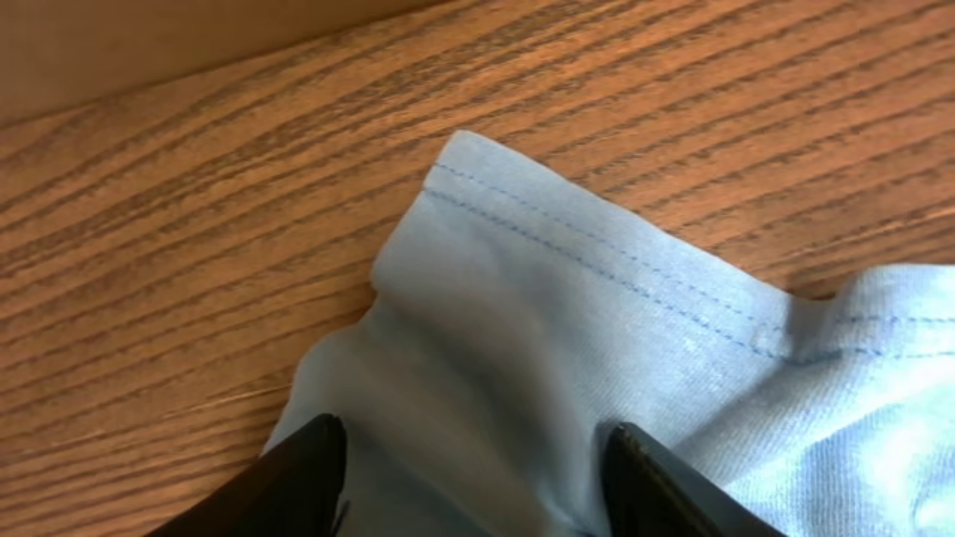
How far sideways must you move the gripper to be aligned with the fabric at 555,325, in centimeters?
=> Right: 1.7 cm
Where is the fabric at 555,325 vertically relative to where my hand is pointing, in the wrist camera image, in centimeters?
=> Up: 1.6 cm
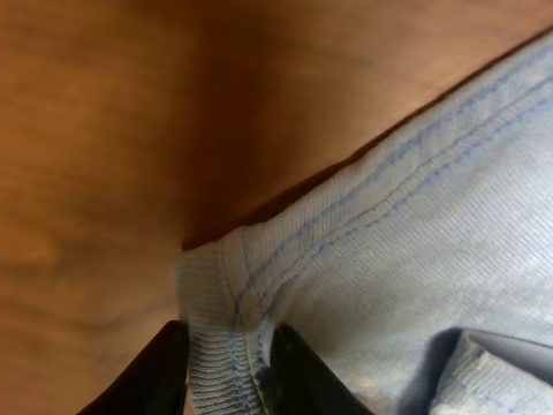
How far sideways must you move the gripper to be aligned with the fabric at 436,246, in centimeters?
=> Right: 4.6 cm
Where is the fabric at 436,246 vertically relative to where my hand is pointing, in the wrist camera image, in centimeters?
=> Up: 2.8 cm
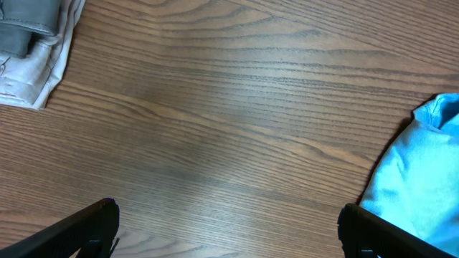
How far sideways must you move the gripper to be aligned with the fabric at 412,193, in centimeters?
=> Right: 22.2 cm
